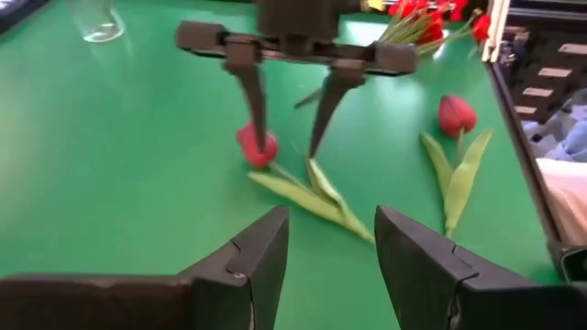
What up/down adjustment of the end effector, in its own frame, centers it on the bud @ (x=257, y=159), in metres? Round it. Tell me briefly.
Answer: It's 0.03 metres down in the gripper's frame.
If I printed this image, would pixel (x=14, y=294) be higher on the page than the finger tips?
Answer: No.
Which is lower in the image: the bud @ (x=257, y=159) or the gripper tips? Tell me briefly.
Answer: The gripper tips are lower in the image.
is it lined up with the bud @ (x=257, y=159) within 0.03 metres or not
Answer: No
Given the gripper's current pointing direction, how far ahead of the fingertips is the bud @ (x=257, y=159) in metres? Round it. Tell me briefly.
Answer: 0.17 metres.
